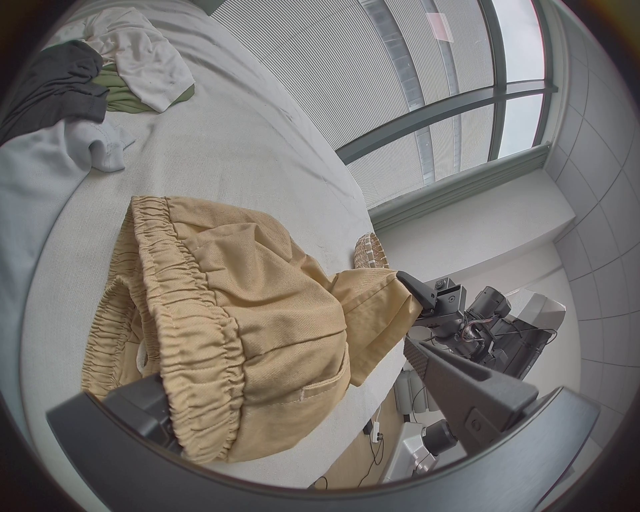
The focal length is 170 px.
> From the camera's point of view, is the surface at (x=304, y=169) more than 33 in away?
No.
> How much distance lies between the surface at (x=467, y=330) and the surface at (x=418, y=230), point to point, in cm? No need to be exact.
191
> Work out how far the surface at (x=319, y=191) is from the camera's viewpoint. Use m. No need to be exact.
0.53
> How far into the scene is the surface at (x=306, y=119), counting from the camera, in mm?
807
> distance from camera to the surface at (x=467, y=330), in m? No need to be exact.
0.20
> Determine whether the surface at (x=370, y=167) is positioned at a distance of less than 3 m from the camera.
Yes.
